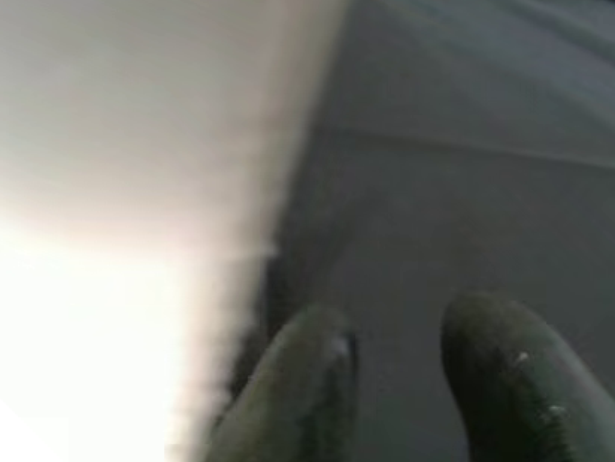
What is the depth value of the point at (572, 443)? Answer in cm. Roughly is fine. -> Around 6 cm.
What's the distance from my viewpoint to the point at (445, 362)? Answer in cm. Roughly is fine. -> 9 cm, roughly.
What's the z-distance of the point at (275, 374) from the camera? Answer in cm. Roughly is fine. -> 7 cm from the camera.
